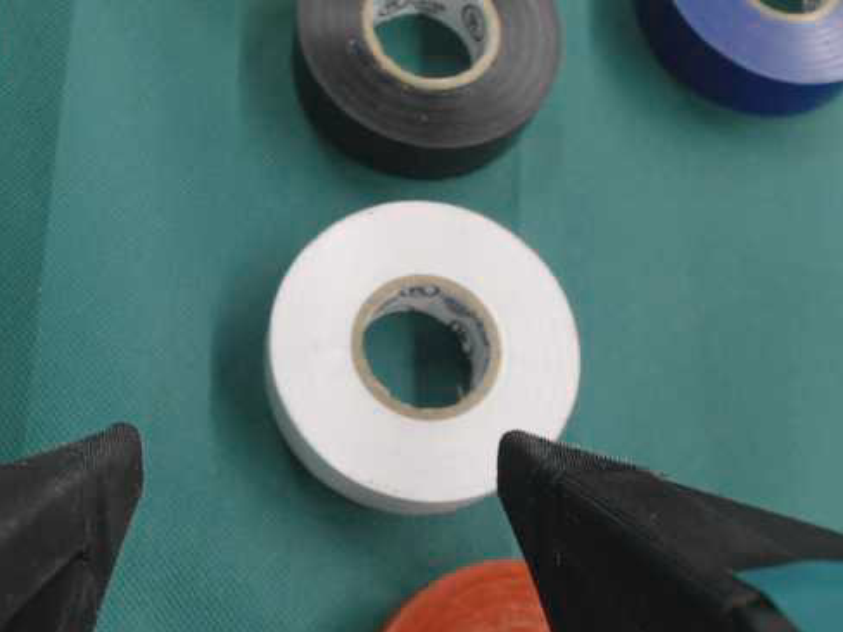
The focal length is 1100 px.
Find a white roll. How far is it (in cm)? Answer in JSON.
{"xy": [439, 259], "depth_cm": 27.2}
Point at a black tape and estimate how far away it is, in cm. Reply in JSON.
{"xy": [405, 128], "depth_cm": 28.0}
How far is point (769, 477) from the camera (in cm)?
28.6
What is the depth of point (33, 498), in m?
0.126
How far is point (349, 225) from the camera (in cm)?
27.1
